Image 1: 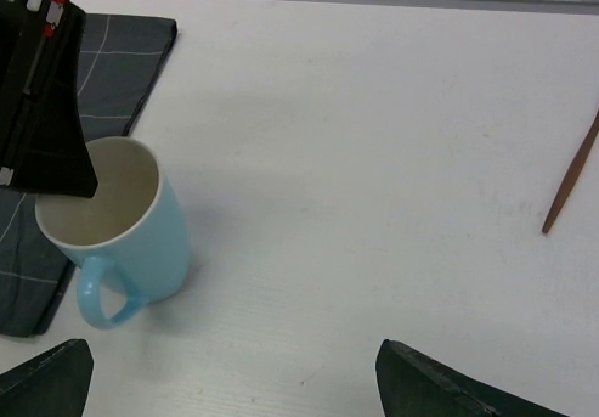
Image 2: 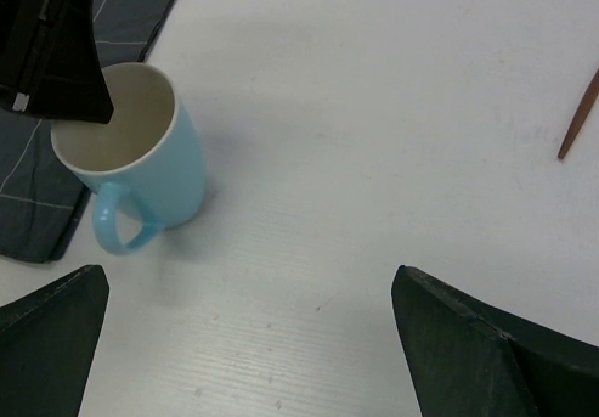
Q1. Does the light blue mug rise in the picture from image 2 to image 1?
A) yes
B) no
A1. B

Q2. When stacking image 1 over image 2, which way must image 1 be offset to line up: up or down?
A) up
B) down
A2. A

